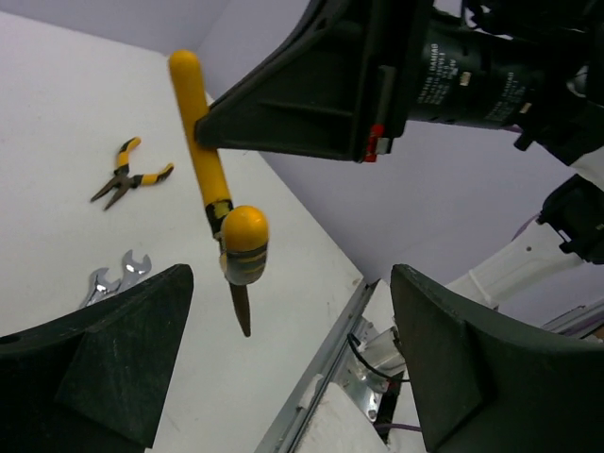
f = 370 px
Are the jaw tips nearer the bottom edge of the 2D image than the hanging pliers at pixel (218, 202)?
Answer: Yes
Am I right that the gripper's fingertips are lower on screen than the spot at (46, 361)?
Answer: No
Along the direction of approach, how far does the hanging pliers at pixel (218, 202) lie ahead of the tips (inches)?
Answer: 1.8 inches
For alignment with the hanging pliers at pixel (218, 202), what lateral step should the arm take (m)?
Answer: Left: 0.037 metres
